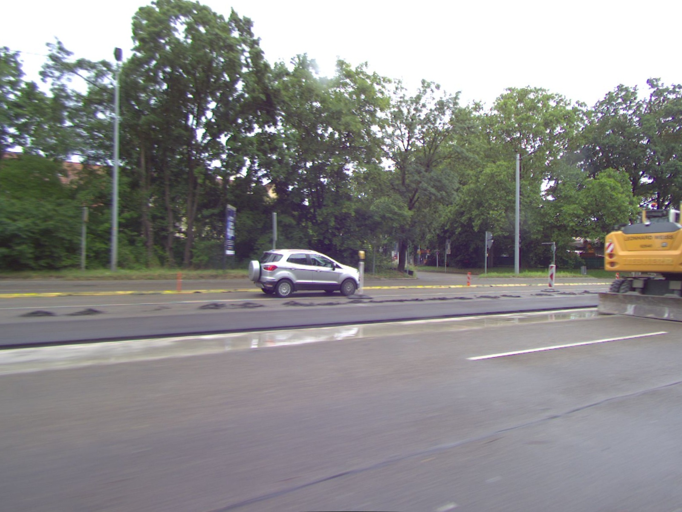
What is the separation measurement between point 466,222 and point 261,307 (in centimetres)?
4647

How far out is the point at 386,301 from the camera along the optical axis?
13.1m

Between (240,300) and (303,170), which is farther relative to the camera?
(303,170)

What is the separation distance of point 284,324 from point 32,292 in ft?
30.2

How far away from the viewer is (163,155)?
2421 centimetres

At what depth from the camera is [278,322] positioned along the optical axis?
9125 mm

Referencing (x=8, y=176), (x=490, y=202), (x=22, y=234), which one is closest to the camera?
(x=22, y=234)

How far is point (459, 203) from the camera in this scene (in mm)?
54558

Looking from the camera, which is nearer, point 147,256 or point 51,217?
point 51,217

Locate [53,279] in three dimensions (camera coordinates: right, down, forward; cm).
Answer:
(-1228, 97, 1829)

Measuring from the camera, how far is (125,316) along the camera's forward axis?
9.25m

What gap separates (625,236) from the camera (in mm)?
11793

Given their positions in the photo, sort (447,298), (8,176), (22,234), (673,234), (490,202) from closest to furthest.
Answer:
1. (673,234)
2. (447,298)
3. (22,234)
4. (8,176)
5. (490,202)

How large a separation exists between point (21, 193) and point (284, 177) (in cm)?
1452

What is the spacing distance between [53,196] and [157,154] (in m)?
5.91

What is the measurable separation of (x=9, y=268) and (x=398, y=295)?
17.7 m

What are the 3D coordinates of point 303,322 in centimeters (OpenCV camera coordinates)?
(-83, 141, 925)

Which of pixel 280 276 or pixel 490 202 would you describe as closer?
pixel 280 276

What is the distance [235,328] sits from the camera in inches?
334

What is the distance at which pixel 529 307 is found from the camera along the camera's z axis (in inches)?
507

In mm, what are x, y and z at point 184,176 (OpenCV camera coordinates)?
(-9188, -4475, 25080)

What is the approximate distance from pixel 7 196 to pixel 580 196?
46.5m

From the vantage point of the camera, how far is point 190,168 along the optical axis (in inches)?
975
